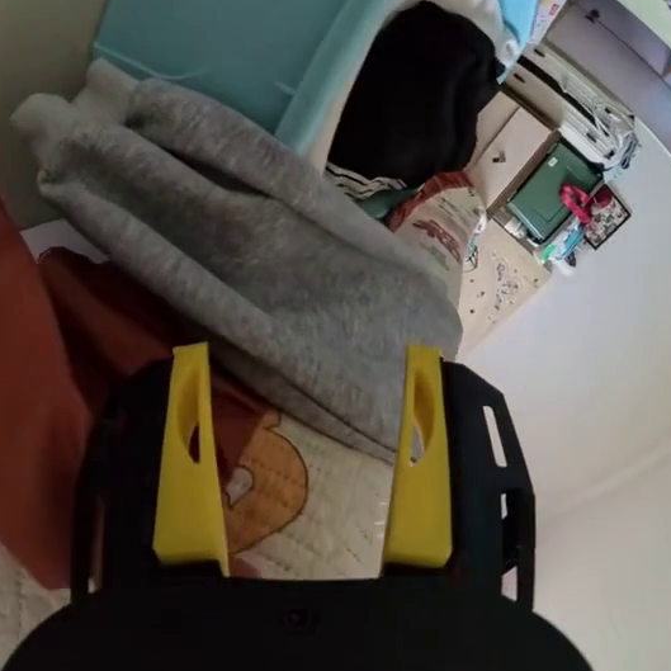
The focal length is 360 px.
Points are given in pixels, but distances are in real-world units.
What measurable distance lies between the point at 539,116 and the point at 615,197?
2.305 feet

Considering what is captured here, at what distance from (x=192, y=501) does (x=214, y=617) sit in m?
0.03

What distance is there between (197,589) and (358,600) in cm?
2.6

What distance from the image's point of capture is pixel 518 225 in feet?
5.76

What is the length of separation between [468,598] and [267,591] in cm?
3.4

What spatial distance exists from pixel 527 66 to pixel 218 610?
1.84m

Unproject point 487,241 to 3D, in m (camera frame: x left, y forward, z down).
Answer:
(-0.890, 1.938, -0.541)

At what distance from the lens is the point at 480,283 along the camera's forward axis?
6.897 feet

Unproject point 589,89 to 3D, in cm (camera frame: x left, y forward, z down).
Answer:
(-107.5, 105.3, -100.9)

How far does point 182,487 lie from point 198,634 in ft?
0.11

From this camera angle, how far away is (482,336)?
240.4 centimetres

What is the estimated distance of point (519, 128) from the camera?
125.5cm

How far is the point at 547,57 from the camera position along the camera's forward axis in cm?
107.5

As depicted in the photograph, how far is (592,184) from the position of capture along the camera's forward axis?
4.600ft

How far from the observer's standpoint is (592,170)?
4.492ft

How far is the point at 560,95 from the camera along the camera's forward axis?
1.15 metres

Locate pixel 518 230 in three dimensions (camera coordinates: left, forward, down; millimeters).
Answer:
(-1011, 1780, -573)

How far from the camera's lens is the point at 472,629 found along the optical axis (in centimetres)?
4.4
